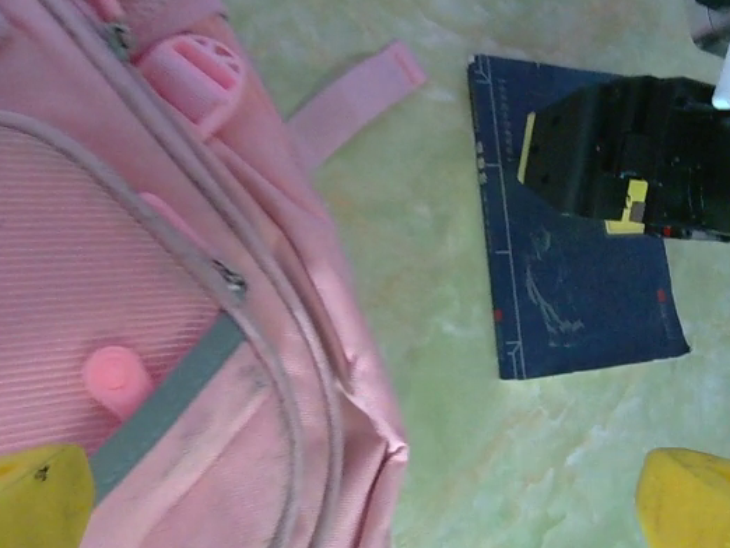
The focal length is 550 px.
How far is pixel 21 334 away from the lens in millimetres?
141

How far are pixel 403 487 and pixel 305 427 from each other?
0.112 m

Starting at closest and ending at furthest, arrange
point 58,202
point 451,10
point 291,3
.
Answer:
1. point 58,202
2. point 291,3
3. point 451,10

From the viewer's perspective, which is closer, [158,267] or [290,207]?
[158,267]

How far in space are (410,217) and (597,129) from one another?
98 millimetres

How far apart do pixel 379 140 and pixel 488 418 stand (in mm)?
158

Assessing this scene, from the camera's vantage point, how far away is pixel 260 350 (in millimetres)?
156

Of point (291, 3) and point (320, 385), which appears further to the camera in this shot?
point (291, 3)

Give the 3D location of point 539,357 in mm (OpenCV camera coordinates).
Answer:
(96, 46, 304)

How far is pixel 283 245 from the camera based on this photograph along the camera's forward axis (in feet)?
0.630

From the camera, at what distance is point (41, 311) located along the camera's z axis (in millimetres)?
144

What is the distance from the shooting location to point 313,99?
0.889 ft

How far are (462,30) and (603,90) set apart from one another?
113 mm

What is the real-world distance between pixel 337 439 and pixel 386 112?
0.581ft

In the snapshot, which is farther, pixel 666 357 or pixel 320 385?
pixel 666 357

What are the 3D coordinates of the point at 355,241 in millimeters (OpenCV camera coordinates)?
(-5, -16, 272)

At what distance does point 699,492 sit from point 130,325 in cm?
13.6

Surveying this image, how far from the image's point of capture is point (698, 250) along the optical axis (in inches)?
15.45

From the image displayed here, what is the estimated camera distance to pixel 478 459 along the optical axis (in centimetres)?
28.8

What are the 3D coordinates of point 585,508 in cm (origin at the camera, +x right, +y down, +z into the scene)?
(12.6, 13.4, 31.4)

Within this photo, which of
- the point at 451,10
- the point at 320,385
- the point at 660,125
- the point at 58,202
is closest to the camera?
the point at 58,202

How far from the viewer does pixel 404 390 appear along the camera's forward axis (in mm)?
273

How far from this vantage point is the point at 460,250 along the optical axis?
30.0 cm
